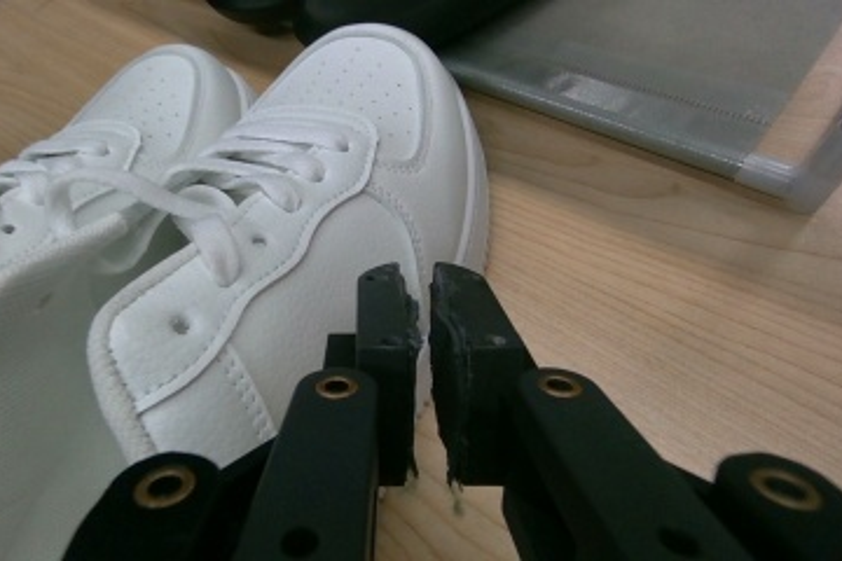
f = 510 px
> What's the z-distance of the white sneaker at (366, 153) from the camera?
15.4 cm
